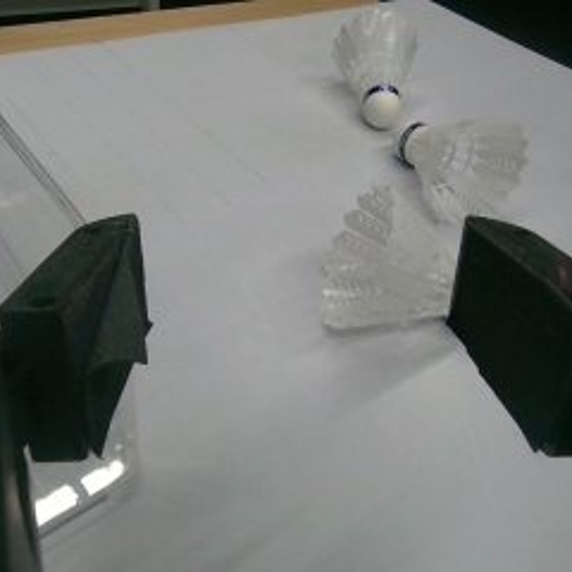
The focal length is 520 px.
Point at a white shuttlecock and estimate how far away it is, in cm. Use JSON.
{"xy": [377, 41], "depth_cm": 36.4}
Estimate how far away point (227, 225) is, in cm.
26.8
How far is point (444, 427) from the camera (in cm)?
19.9
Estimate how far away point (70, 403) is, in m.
0.076
